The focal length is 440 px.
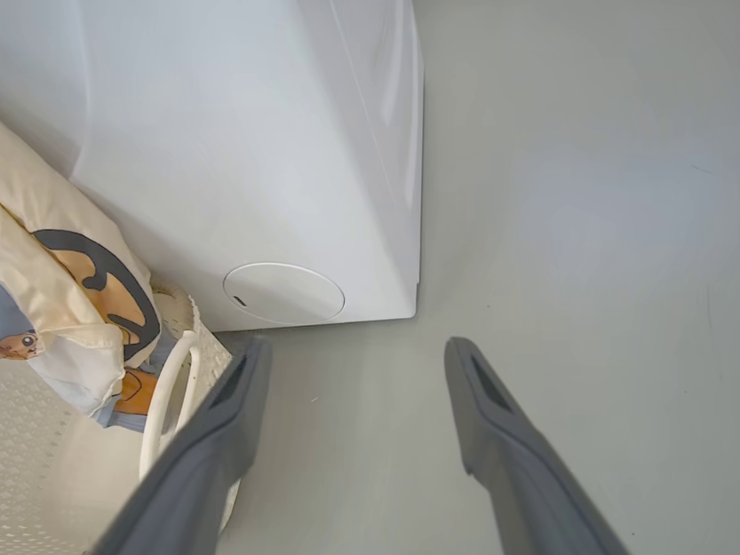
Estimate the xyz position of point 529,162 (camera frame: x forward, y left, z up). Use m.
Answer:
(0.494, -0.178, 0.128)

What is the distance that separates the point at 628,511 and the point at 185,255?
0.376 m

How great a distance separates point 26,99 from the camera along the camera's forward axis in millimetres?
240

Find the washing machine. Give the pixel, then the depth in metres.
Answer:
[237,138], 0.238 metres

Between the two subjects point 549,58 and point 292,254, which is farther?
point 549,58

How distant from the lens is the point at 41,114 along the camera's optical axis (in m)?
0.248

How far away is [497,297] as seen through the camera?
42.1 cm

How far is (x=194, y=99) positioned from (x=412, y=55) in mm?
357

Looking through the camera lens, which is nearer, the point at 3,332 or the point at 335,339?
the point at 3,332

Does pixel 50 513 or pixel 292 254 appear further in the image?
pixel 50 513

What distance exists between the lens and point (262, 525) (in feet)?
1.195

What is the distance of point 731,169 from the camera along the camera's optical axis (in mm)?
422

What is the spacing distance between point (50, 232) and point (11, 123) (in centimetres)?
7.2

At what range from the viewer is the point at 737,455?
30.7cm

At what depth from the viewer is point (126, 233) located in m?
0.318

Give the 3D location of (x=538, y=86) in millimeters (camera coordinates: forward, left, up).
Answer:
(550, -211, 238)

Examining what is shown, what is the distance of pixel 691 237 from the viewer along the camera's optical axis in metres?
0.399

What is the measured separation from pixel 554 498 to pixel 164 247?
330 millimetres
